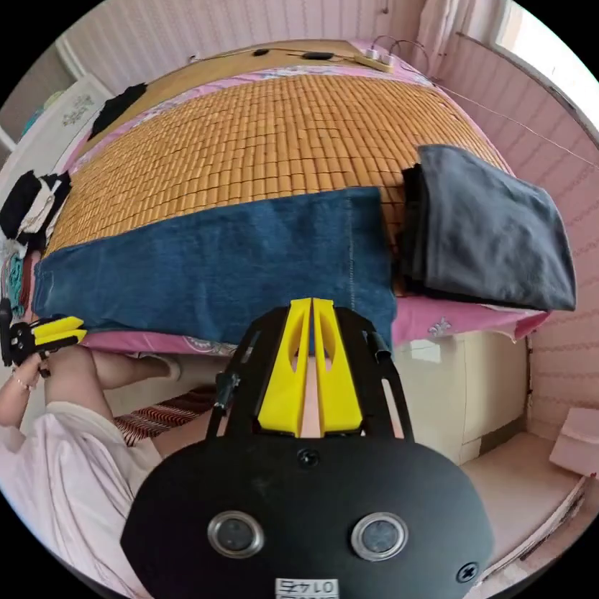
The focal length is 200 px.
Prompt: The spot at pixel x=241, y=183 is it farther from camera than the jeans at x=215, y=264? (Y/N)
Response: Y.

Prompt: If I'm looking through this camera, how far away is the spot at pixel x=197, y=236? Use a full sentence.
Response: From the lens, the spot at pixel x=197, y=236 is about 0.349 meters away.

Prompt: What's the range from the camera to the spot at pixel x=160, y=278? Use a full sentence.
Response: The camera sees the spot at pixel x=160, y=278 at a depth of 0.346 meters.

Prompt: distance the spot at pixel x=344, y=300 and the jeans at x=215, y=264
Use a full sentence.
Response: A straight line from the spot at pixel x=344, y=300 to the jeans at x=215, y=264 would be 0.227 meters long.

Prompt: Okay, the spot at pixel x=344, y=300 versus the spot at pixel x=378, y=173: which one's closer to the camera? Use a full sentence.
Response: In the comparison between the spot at pixel x=344, y=300 and the spot at pixel x=378, y=173, the closer to the camera is the spot at pixel x=344, y=300.

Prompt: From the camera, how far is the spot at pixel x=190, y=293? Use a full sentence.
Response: The distance from the camera to the spot at pixel x=190, y=293 comes out to 0.335 meters.

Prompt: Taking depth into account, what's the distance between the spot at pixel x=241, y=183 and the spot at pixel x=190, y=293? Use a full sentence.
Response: A straight line from the spot at pixel x=241, y=183 to the spot at pixel x=190, y=293 would be 0.253 meters long.

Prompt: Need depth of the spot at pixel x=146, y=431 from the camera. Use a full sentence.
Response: The camera is separated from the spot at pixel x=146, y=431 by 0.341 meters.

